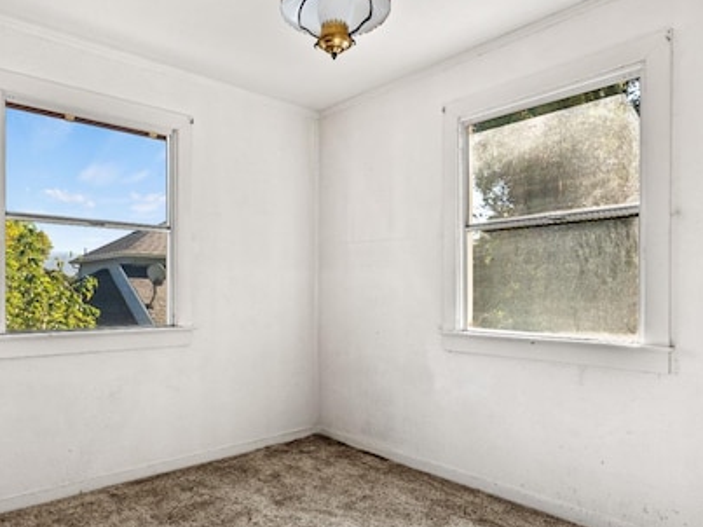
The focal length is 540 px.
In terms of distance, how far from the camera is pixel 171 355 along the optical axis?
3352 mm

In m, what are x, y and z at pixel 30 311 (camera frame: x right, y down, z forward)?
(-1.75, 0.26, 2.82)

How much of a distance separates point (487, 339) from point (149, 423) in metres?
2.10

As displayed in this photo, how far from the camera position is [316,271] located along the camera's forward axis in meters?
4.23

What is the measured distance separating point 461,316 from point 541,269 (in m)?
0.56

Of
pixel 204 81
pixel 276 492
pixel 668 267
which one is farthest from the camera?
pixel 204 81

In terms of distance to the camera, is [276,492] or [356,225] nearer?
[276,492]

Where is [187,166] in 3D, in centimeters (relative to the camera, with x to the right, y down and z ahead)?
(-107, -62, 347)

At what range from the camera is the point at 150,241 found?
3338mm

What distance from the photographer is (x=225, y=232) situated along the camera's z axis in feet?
12.1

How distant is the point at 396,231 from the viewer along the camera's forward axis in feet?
12.0

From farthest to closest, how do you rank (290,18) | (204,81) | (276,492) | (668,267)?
(204,81), (276,492), (668,267), (290,18)

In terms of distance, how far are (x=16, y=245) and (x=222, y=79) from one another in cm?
168

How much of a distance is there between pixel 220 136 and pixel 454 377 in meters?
2.20

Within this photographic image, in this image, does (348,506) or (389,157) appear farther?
(389,157)

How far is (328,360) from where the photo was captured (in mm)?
4125

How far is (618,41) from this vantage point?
8.86ft

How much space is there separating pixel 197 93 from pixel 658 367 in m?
3.05

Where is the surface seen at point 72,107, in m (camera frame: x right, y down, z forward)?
(-1.56, -0.87, 2.98)

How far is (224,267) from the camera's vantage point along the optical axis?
3.66 meters

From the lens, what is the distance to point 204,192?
3570 millimetres

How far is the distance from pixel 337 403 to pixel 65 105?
2670mm

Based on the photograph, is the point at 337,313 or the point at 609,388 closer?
the point at 609,388
